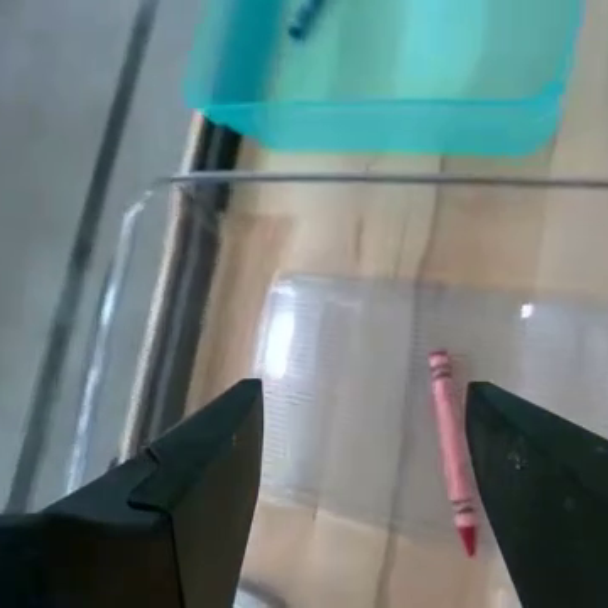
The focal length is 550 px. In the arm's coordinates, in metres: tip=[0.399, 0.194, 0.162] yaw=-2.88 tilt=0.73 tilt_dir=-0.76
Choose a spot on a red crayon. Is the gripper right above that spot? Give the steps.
Red crayon: pixel (450, 424)
Going straight down, the gripper lands at: (492, 431)
Offset right in the picture ≈ -0.020 m
Offset up in the picture ≈ 0.004 m
Picture right, in the arm's axes = (cos(yaw), sin(yaw)) = (cos(-2.88), sin(-2.88)) = (-0.966, -0.259)
Picture up, in the arm's axes = (-sin(yaw), cos(yaw)) = (0.259, -0.966)
Move = offset right × picture right + offset up × picture up = -0.020 × (-0.966, -0.259) + 0.004 × (0.259, -0.966) = (0.020, 0.001) m
Target = tip + move = (0.399, 0.194) + (0.020, 0.001) = (0.419, 0.195) m
Distance to move = √(0.020² + 0.001²) = 0.02002 m
Lined up (within 0.02 m)? 0.02002 ≥ 0.02, so no
